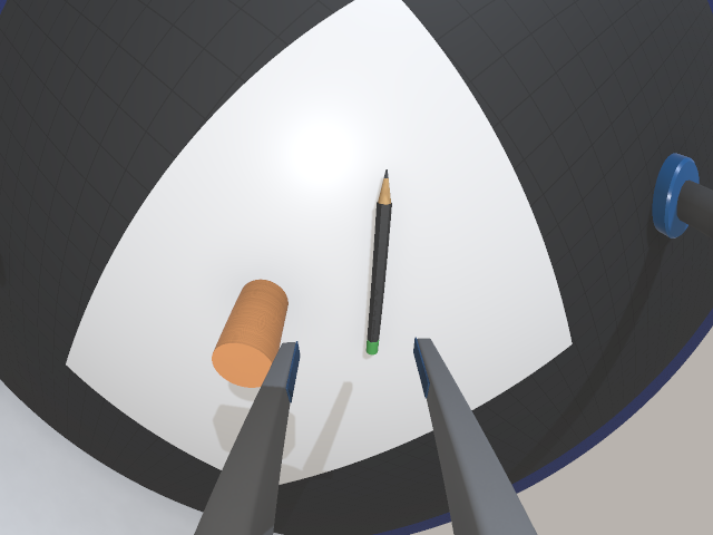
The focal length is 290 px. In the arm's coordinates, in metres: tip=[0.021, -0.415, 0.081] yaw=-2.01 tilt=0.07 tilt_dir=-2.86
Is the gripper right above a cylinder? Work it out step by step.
Cylinder: at (252, 334)
Going straight down, the gripper lands at: (349, 268)
Offset right in the image ~ -0.053 m
Offset up in the image ~ -0.006 m
Image right, in the arm's axes = (cos(yaw), sin(yaw)) = (cos(-2.01), sin(-2.01)) = (-0.425, -0.905)
Image up, in the arm's axes = (-sin(yaw), cos(yaw)) = (0.905, -0.425)
Move = offset right * image right + offset up * image up = -0.053 * (-0.425, -0.905) + (-0.006) * (0.905, -0.425) = (0.017, 0.051) m
Goal = tip + move = (0.021, -0.415) + (0.017, 0.051) = (0.038, -0.364) m
Length of the move = sqrt(0.017**2 + 0.051**2) = 0.054 m
Lined up (within 0.02 m)? 0.054 >= 0.02, so no
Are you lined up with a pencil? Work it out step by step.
Pencil: at (379, 265)
Going straight down, the gripper lands at: (349, 268)
Offset right in the image ~ 0.018 m
Offset up in the image ~ 0.006 m
Image right, in the arm's axes = (cos(yaw), sin(yaw)) = (cos(-2.01), sin(-2.01)) = (-0.425, -0.905)
Image up, in the arm's axes = (-sin(yaw), cos(yaw)) = (0.905, -0.425)
Move = offset right * image right + offset up * image up = 0.018 * (-0.425, -0.905) + 0.006 * (0.905, -0.425) = (-0.002, -0.019) m
Goal = tip + move = (0.021, -0.415) + (-0.002, -0.019) = (0.019, -0.434) m
Length of the move = sqrt((-0.002)**2 + (-0.019)**2) = 0.019 m
Lined up (within 0.02 m)? 0.019 < 0.02, so yes
